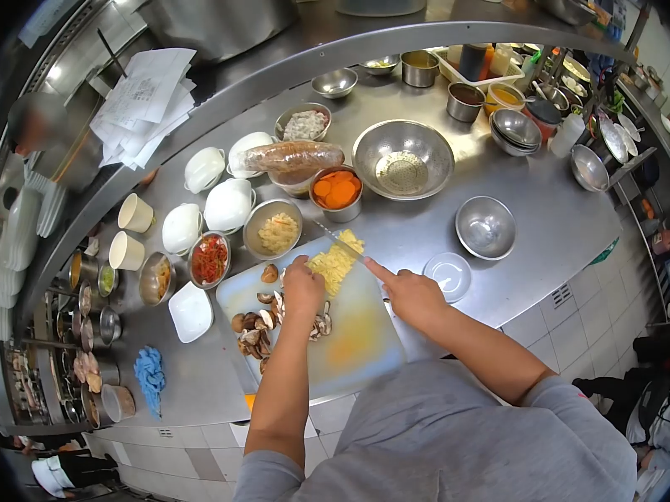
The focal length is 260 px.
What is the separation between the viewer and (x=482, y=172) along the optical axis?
0.63 m

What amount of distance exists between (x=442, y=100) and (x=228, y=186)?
0.77 m

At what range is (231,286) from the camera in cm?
61.1

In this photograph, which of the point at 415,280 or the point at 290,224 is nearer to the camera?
the point at 415,280

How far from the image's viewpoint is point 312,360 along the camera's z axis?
52.8 cm

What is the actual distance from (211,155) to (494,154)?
2.956 feet

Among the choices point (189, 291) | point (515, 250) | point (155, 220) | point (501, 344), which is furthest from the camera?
point (155, 220)

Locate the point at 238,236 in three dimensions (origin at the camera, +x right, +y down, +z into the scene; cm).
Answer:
(-27.3, -4.1, 69.5)

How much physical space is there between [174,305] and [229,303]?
0.649 ft

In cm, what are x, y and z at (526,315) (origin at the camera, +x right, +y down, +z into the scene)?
(115.3, 38.9, 121.0)

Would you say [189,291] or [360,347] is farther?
[189,291]

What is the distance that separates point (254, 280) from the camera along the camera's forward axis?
600 millimetres

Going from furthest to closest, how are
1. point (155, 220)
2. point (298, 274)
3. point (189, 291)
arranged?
point (155, 220) > point (189, 291) > point (298, 274)

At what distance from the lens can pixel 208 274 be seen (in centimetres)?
64.3

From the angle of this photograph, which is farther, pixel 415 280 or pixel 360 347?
pixel 360 347

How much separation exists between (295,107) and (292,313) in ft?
2.05

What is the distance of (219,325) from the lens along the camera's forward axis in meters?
0.60

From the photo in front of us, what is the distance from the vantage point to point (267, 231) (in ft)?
2.15

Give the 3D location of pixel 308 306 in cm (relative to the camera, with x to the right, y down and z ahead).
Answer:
(-4.6, 9.7, 44.3)

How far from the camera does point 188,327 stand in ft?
1.95

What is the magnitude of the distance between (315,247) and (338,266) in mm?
81

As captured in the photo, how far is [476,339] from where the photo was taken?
32.8cm

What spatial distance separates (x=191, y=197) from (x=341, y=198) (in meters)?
0.62
